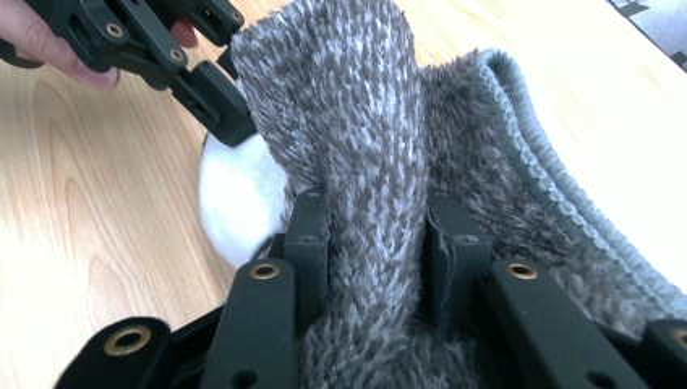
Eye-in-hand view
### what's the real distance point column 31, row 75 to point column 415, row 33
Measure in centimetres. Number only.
29.7

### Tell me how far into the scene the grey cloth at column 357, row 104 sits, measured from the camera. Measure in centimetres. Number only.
8.8

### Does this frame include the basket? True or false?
false

